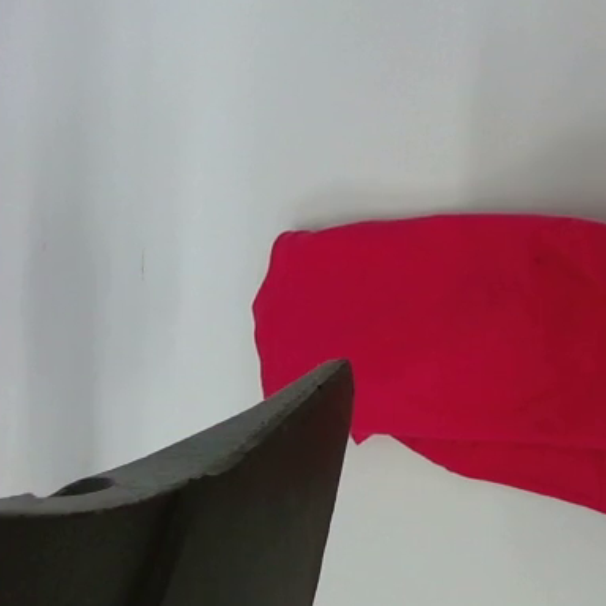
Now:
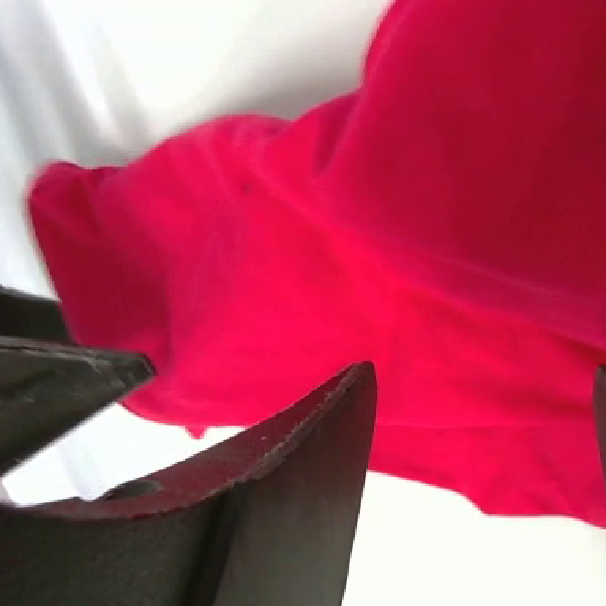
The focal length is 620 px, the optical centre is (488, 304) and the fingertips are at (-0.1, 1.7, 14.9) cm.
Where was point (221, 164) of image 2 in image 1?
[516, 241]
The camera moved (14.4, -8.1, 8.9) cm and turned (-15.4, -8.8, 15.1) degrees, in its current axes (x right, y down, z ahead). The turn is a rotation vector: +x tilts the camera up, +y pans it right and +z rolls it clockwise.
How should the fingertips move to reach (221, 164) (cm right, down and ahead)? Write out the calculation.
In image 1: (516, 241)
Lens distortion: small
With the camera's turn undone = (516, 241) rotated by (15.4, 8.8, -15.1) degrees = (575, 43)
Parallax in x = 575 - 221 = 354 px
Pixels from centre = 575 - 488 = 87 px
Depth = (focal length * move right - pixels from centre * move ahead) / parallax = (620 * 14.4 - 87 * 8.9) / 354 = (8928 - 774.3) / 354 = 8153.7 / 354 = 23.0 cm
Right of the camera = (x - centre x) * depth / focal length = (221 - 488) * 23.0 / 620 = -9.9 cm
Down from the camera = (y - centre y) * depth / focal length = (164 - 304) * 23.0 / 620 = -5.2 cm
Offset = (right, down, depth) - fingertips = (-9.9, -5.2, 23.0) - (-0.1, 1.7, 14.9) = (-9.8, -6.9, 8.1) cm
Between the fingers? no
